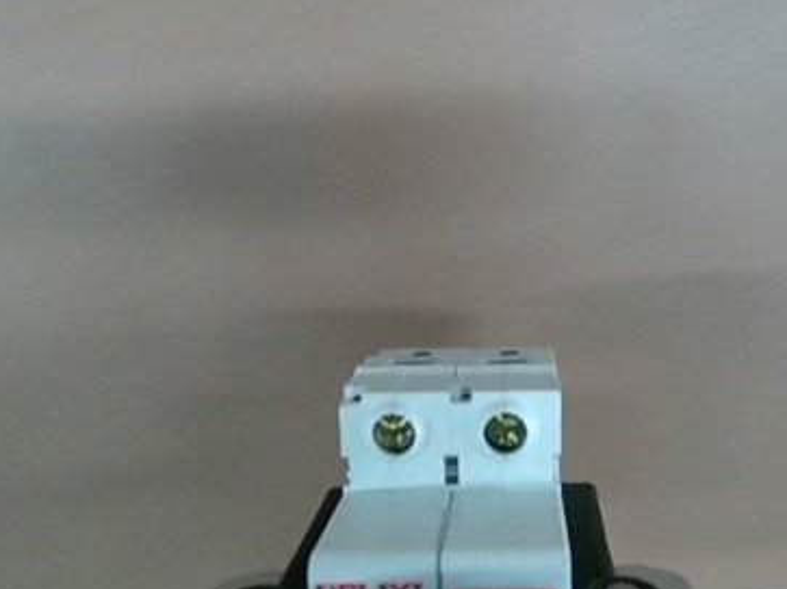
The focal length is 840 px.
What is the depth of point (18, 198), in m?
0.224
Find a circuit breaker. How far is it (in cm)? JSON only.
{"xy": [439, 568], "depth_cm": 11.7}
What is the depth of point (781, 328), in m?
0.227
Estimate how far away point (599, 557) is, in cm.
13.1
